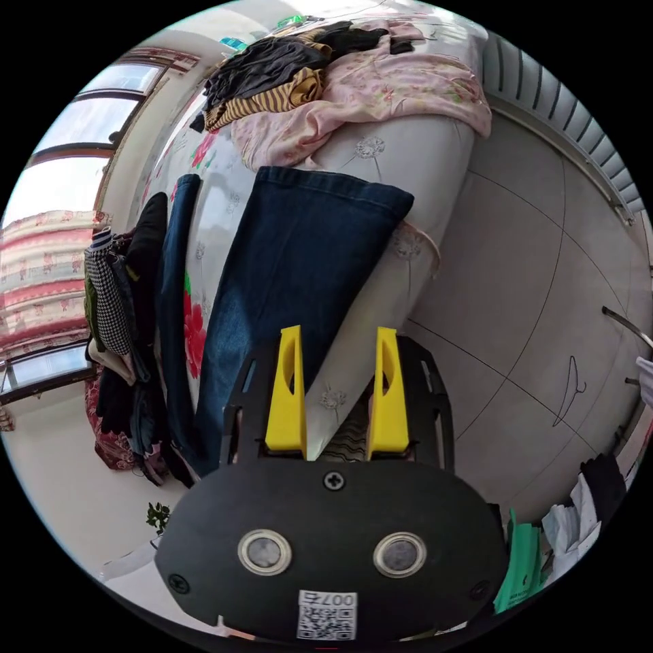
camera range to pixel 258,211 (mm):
213
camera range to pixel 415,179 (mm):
142
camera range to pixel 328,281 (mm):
184
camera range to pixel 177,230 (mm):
324
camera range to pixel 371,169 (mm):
154
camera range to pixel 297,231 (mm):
194
